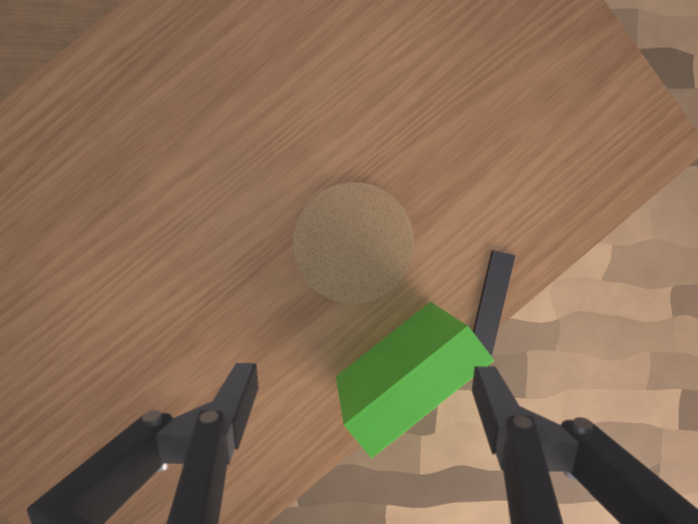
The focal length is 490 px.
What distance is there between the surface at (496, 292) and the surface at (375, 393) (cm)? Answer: Approx. 15 cm.
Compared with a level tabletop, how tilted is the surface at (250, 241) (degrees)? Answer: Approx. 0 deg.
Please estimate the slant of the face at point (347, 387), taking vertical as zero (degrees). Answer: Approx. 0 deg.
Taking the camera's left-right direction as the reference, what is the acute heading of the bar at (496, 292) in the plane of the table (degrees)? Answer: Approx. 78 deg.
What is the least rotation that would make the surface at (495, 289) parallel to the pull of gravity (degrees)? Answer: Approx. 90 deg.
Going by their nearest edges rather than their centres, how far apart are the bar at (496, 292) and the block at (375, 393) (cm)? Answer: Approx. 2 cm.
